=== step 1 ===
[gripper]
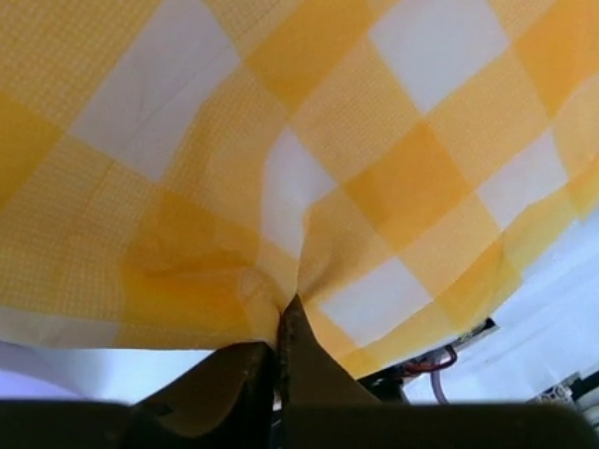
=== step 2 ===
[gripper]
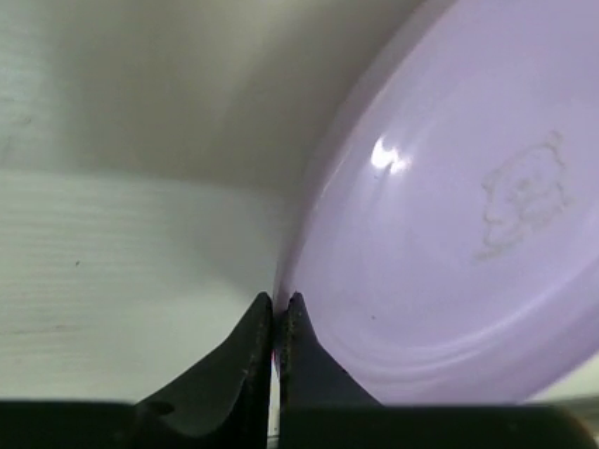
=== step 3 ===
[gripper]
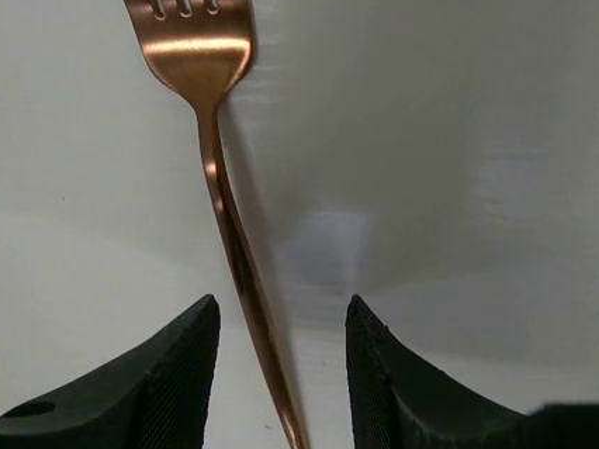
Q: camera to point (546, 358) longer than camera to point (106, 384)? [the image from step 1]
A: Yes
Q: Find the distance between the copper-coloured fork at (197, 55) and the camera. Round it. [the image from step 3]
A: Approximately 0.12 meters.
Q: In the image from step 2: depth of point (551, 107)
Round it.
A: Estimated at 0.17 meters.
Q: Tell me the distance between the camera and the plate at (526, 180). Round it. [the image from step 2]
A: I'd say 0.18 meters.
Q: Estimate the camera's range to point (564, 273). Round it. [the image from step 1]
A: Approximately 0.38 meters.
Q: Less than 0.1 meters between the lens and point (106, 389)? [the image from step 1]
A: No
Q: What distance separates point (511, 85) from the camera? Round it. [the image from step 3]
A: I'd estimate 0.12 meters.
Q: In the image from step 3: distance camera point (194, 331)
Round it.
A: The depth is 0.11 meters.
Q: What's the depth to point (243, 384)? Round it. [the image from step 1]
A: I'd say 0.09 meters.
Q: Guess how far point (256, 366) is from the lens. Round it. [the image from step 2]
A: That's 0.10 meters.
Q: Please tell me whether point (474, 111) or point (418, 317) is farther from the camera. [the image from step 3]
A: Point (418, 317), I'd say.
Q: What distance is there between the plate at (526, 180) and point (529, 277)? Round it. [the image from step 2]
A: Around 0.05 meters, point to point.
